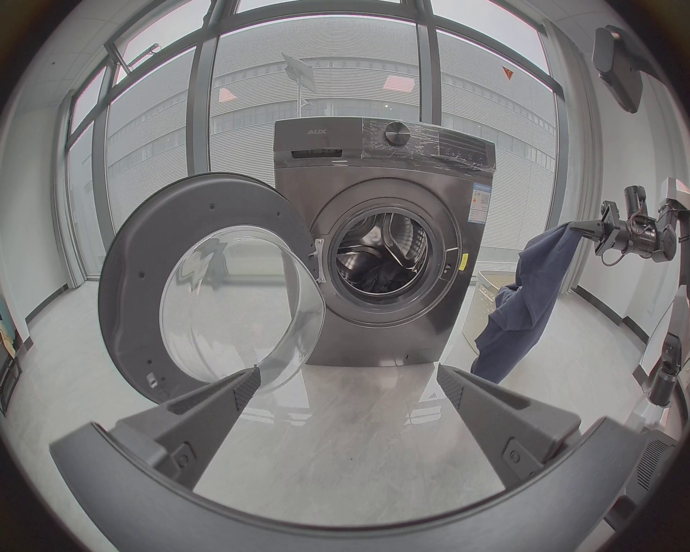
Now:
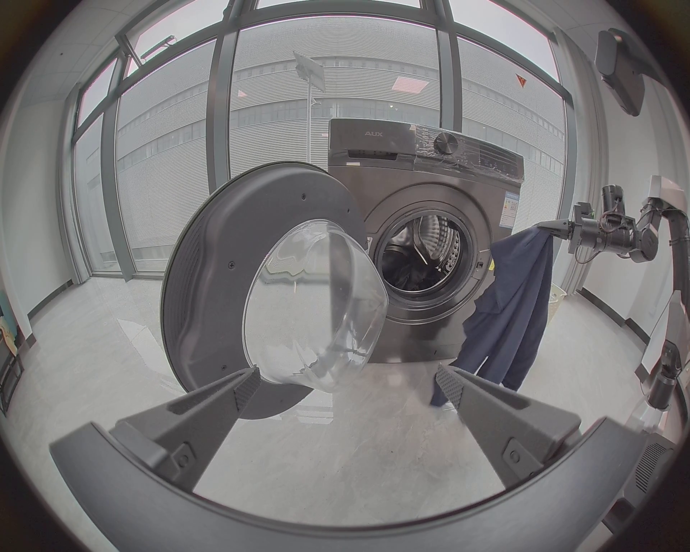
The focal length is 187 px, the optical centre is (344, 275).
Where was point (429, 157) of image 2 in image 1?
[378, 150]
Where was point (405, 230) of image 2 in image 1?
[377, 229]
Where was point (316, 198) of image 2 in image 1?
[230, 205]
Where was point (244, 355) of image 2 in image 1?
[168, 352]
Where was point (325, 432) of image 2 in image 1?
[286, 435]
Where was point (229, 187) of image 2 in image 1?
[142, 207]
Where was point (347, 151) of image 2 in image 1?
[291, 152]
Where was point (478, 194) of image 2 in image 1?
[439, 188]
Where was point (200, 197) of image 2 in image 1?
hidden
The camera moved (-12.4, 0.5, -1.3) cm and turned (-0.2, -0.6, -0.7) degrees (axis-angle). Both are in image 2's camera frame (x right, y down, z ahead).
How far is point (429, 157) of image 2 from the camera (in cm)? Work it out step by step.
Same point in image 1: (378, 150)
Lens distortion: too large to triangulate
Estimated depth ≈ 39.1 cm
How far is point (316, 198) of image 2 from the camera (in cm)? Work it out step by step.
Same point in image 1: (230, 205)
Lens distortion: too large to triangulate
Estimated depth ≈ 25.4 cm
